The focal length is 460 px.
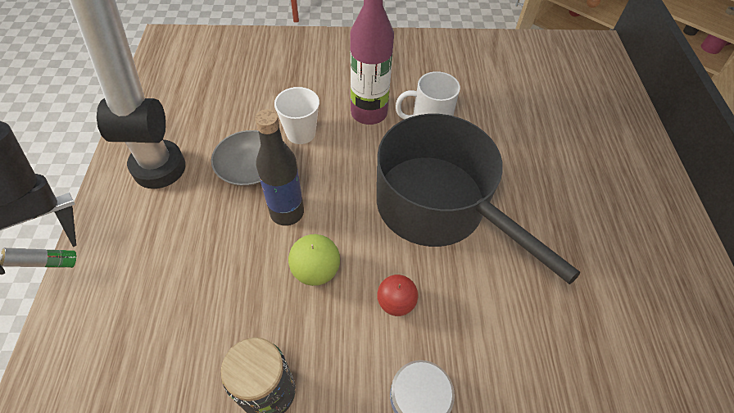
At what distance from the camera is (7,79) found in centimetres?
195.6

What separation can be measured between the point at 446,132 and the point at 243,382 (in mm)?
525

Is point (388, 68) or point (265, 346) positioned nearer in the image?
point (265, 346)

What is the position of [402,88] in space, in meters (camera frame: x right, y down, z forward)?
(0.076, -0.252, 0.992)

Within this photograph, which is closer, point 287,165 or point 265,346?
point 265,346

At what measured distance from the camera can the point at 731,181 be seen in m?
0.777

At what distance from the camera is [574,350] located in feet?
2.259

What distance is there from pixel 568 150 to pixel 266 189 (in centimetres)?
58.8

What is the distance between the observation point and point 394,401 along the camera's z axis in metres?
0.612

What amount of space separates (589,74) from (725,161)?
346 mm

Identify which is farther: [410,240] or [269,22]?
[269,22]

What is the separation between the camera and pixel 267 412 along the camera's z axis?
58.0 cm

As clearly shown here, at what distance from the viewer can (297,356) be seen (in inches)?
26.51

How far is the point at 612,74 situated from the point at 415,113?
0.492 metres

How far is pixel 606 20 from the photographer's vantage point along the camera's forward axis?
2.038 m

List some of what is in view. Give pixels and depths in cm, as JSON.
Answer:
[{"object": "jar", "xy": [258, 377], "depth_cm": 53.0}, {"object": "bowl", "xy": [237, 158], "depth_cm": 87.0}, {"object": "pot", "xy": [447, 179], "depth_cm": 85.4}, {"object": "mug", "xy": [433, 89], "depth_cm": 89.9}]

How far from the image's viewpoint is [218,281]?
2.414 ft

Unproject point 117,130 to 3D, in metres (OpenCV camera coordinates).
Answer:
(-0.389, -0.118, 0.722)
